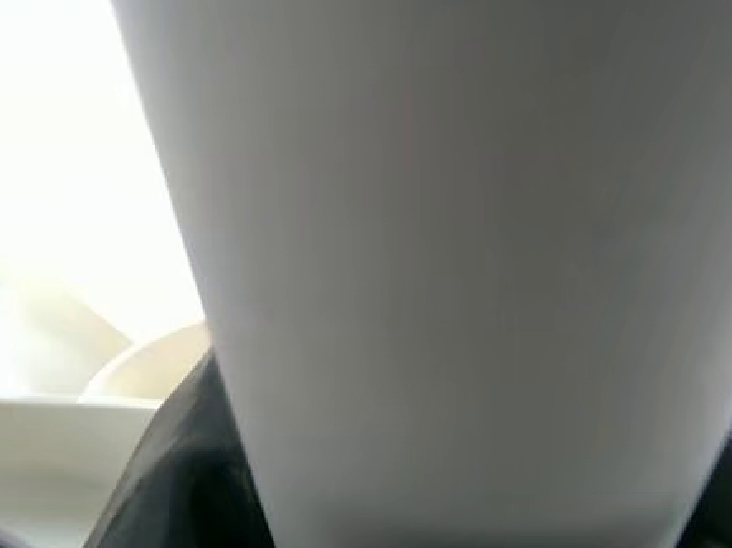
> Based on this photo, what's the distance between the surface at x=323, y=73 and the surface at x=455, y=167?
11 millimetres
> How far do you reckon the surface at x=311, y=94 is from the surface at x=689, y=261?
32 millimetres
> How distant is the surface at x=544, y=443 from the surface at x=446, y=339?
16 millimetres
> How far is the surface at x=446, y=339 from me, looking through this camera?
55 millimetres
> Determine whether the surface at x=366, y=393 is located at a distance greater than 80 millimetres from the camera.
no
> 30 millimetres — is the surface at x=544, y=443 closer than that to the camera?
no
